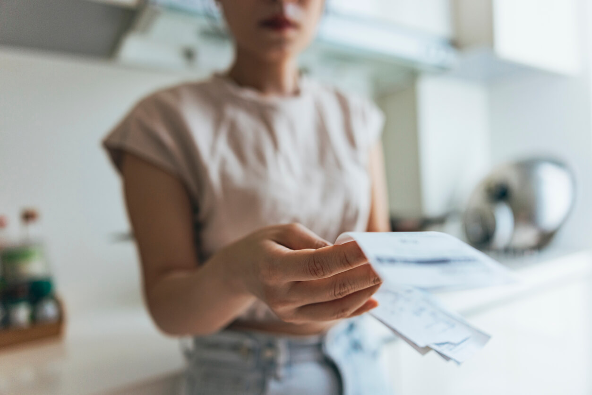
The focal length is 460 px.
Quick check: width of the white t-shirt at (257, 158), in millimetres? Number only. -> 400
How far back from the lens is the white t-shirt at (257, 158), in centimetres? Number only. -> 69.3
